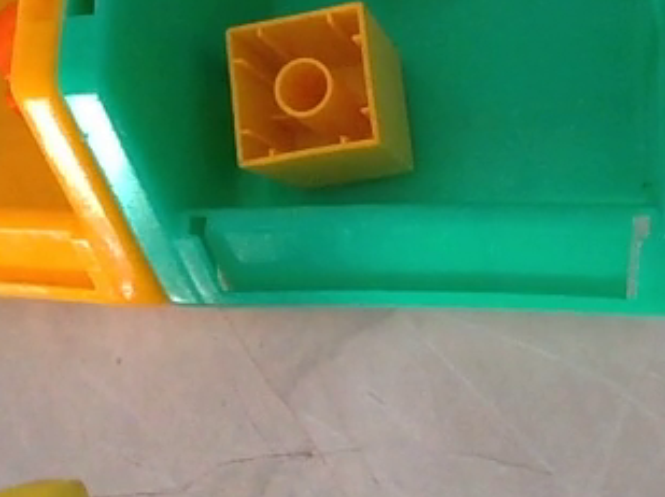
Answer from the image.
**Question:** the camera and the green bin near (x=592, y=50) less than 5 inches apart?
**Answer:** no

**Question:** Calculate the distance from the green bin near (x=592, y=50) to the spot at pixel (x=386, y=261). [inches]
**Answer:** The straight-line distance between the green bin near (x=592, y=50) and the spot at pixel (x=386, y=261) is 3.1 inches.

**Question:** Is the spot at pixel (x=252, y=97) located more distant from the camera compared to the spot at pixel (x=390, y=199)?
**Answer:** no

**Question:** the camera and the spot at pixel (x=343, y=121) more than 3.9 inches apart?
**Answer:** yes

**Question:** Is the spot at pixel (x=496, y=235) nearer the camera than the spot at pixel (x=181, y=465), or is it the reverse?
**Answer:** Of the spot at pixel (x=496, y=235) and the spot at pixel (x=181, y=465), the shallower in depth is the spot at pixel (x=496, y=235).

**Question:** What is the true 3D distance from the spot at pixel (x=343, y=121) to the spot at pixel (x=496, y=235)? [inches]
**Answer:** The direct distance between the spot at pixel (x=343, y=121) and the spot at pixel (x=496, y=235) works out to 1.8 inches.

